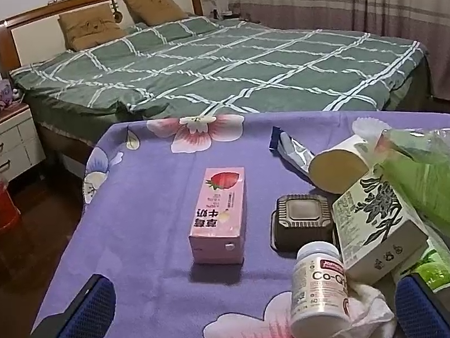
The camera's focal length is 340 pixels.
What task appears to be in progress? A gripper appears to be positioned to pick up or sort items on a cloth-covered surface.
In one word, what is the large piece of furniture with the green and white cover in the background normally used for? Sleeping
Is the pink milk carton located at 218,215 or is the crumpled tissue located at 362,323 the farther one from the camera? pink milk carton
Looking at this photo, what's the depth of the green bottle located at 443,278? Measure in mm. 225
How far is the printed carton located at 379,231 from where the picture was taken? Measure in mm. 276
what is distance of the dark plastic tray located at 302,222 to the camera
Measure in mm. 351
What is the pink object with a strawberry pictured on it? A strawberry milk carton
